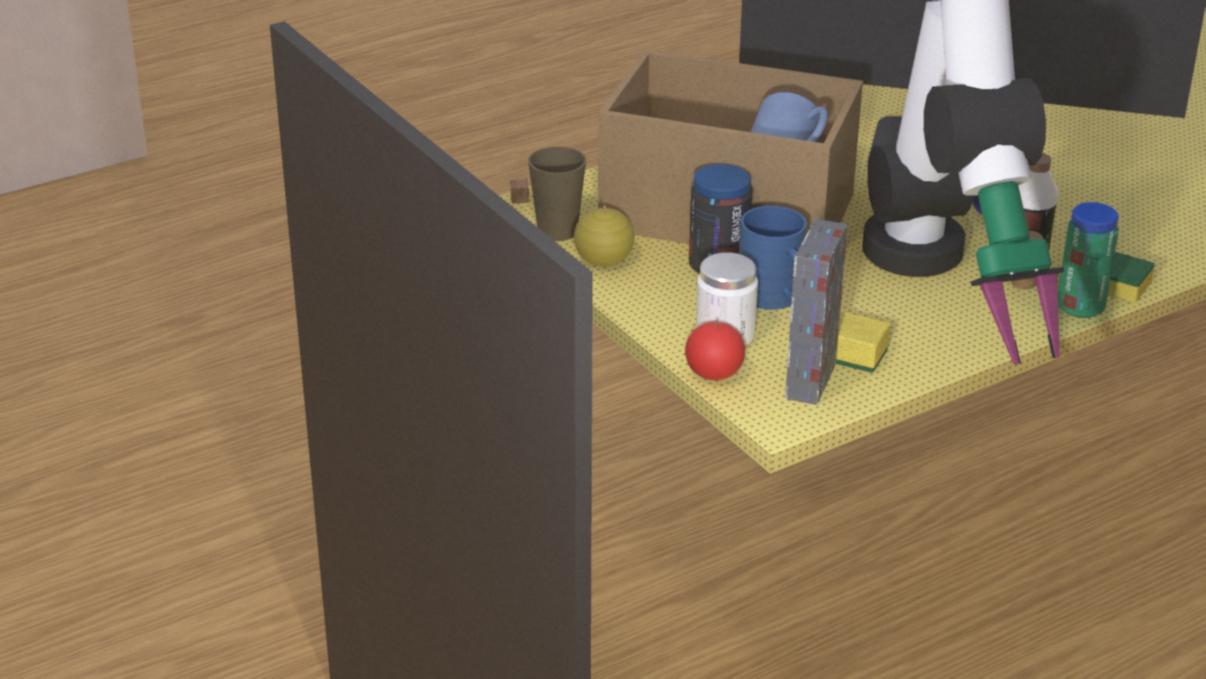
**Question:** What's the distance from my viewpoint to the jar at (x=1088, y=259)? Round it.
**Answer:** 2.4 m.

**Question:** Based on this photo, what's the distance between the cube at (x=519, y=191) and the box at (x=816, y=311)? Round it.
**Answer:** 0.6 m.

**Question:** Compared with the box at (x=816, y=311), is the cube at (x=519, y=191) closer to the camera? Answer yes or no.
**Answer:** No.

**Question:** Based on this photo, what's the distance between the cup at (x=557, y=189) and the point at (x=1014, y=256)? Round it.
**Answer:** 0.6 m.

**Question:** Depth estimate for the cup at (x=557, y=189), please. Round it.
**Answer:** 2.5 m.

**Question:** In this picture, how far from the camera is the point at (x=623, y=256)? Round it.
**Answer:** 2.5 m.

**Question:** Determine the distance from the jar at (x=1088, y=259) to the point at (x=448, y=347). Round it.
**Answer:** 0.8 m.

